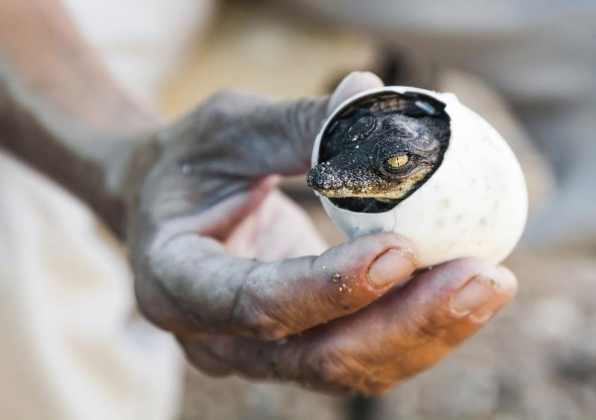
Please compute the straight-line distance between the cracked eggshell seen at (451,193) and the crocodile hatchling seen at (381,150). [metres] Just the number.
0.022
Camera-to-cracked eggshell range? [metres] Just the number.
0.302
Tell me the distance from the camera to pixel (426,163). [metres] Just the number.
0.310
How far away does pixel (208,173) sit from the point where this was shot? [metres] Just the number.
0.364
